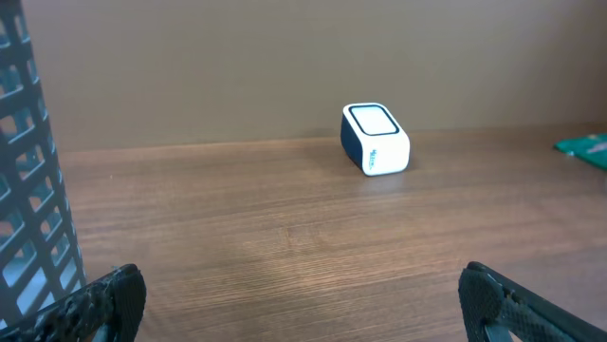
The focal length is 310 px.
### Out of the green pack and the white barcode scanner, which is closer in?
Going with the white barcode scanner.

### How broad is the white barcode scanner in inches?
Probably around 4.7 in.

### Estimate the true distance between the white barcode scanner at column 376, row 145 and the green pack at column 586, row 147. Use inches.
approx 19.1 in

